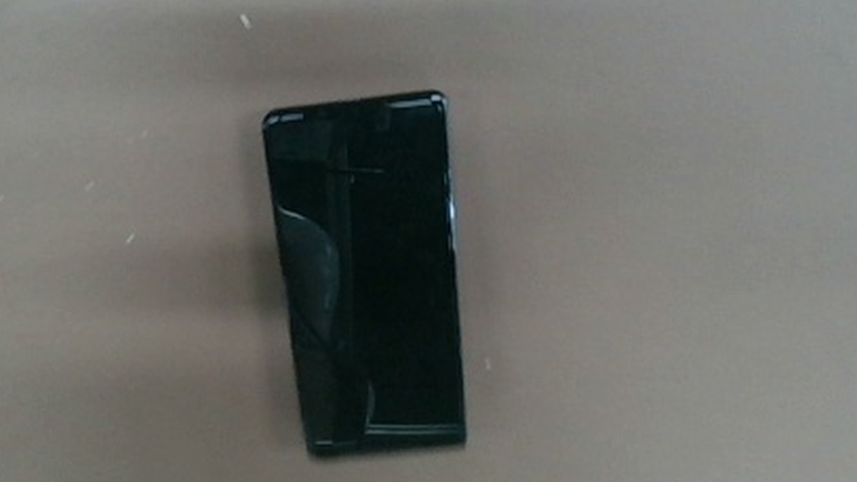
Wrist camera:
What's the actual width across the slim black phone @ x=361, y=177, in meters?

0.070 meters

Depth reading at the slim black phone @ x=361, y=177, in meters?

0.321 meters

